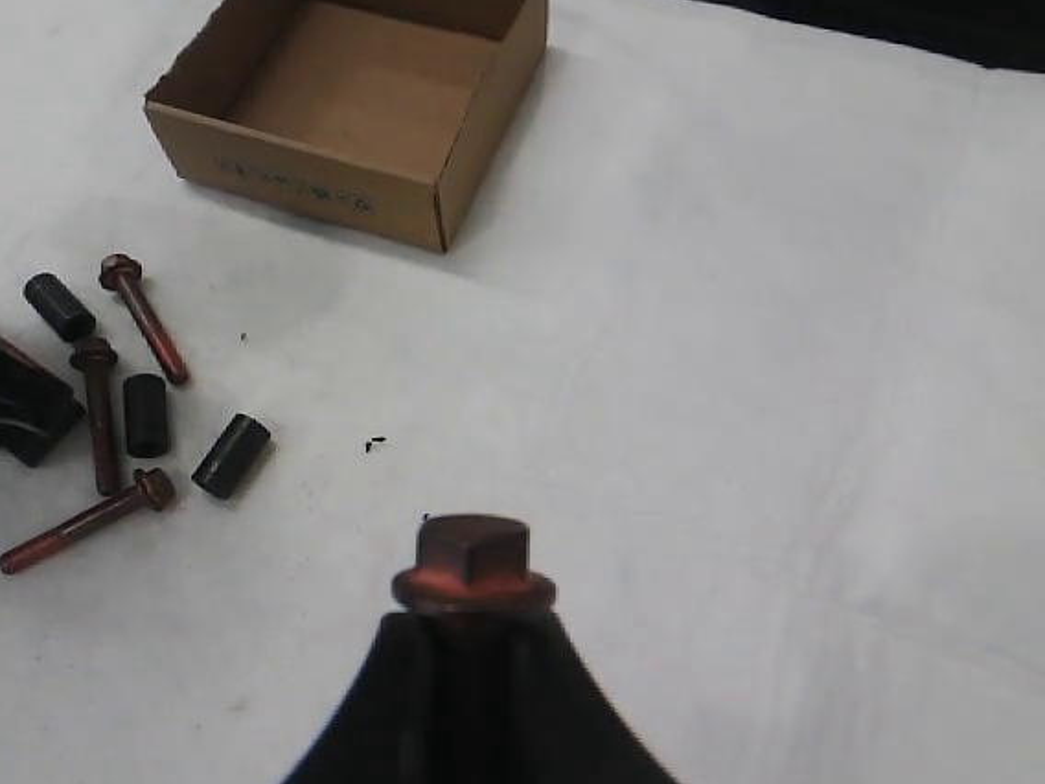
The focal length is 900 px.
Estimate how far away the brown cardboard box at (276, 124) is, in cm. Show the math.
Physical size ≈ 17.2 cm
Edge pixels: (149, 124), (510, 124)
Size in the image = 510 − 149 = 361 px
Distance = focal length × physical size / size in the image = 900 × 17.2 / 361 = 42.9 cm
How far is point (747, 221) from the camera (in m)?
0.422
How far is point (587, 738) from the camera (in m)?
0.078
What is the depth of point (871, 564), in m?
0.348
